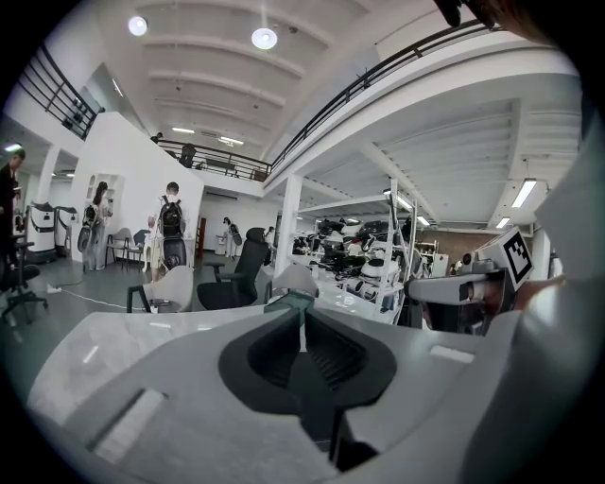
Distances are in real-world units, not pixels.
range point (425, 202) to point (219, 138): 855 cm
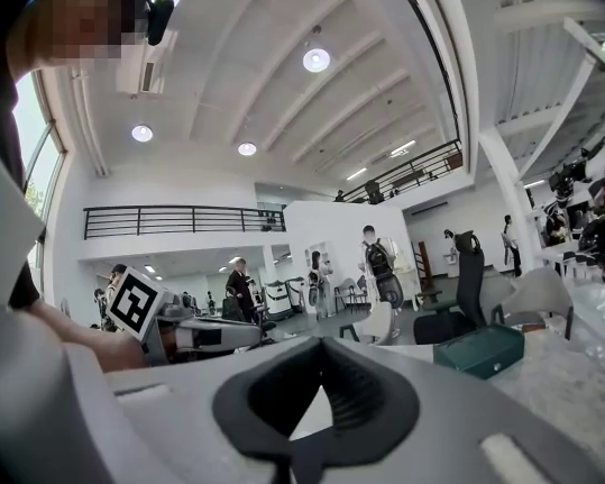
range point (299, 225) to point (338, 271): 200 cm
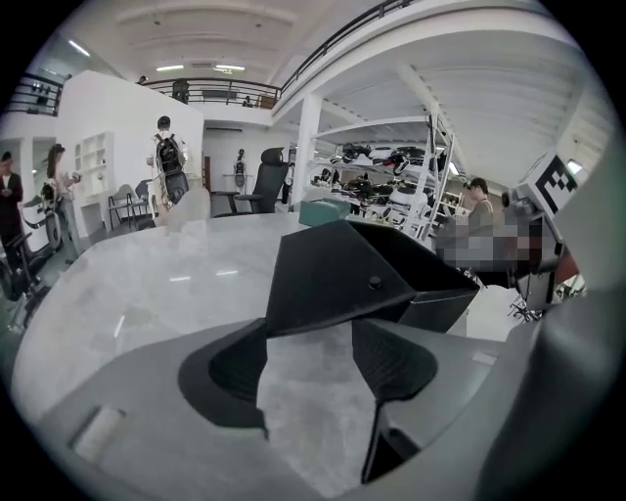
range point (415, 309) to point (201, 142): 362 cm
